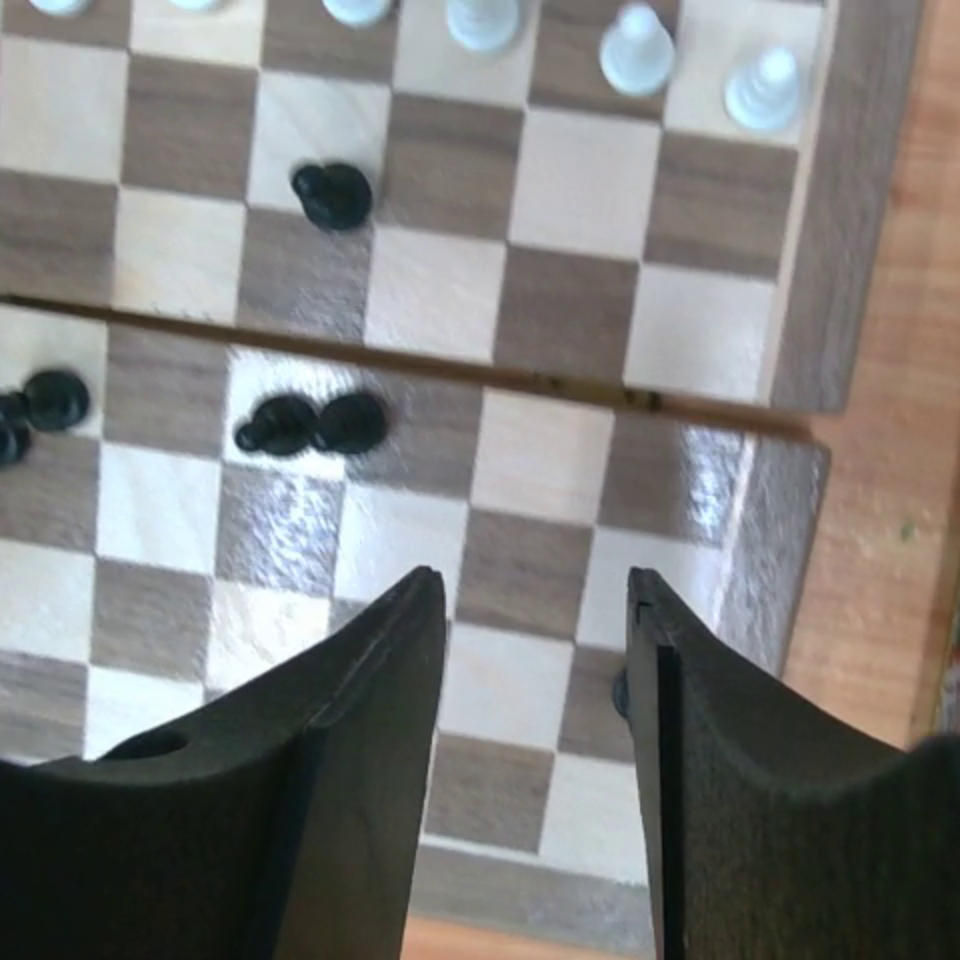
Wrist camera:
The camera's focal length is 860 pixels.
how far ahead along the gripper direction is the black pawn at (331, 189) Approx. 3.5 in.
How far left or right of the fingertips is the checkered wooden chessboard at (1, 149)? 5.0 in to the left or so.
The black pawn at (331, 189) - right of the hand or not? No
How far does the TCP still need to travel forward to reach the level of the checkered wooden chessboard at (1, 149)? Still 4.1 in.
